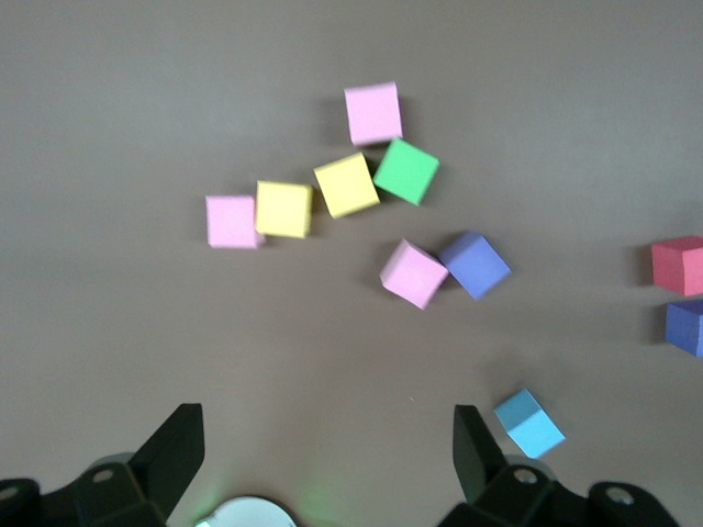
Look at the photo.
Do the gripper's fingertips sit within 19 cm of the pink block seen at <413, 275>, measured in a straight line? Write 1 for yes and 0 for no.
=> 0
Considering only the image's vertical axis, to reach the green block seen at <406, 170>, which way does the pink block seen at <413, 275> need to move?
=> Up.
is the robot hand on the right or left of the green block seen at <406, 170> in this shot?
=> Left.
